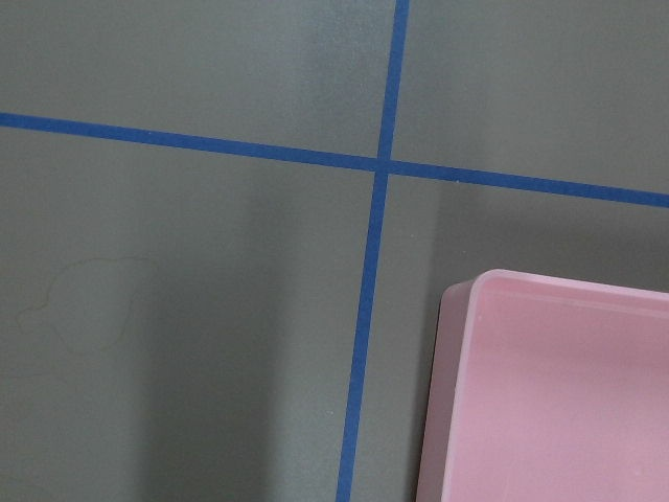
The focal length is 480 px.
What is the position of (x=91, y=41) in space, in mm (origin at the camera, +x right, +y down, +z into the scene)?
(-183, -156, 361)

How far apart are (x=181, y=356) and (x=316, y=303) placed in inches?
4.11

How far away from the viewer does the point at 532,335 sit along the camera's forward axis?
35.1cm

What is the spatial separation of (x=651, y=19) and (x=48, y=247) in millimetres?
484

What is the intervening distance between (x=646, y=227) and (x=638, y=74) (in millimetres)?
116

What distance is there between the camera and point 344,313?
353 mm

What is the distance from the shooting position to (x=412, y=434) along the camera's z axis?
349 mm

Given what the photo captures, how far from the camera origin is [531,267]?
1.170ft

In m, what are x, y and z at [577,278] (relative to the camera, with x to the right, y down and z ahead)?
(0.178, 0.022, 0.357)

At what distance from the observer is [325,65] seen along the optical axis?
362 millimetres

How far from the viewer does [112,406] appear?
34.7 centimetres

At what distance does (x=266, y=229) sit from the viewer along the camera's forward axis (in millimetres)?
355

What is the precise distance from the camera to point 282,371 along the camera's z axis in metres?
0.350

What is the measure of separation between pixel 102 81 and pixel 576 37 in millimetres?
358

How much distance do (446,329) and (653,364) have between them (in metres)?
0.170

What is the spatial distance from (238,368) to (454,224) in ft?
0.622

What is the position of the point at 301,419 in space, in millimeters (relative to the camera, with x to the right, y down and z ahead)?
(-25, 123, 349)

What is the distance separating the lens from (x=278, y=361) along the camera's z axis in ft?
1.150
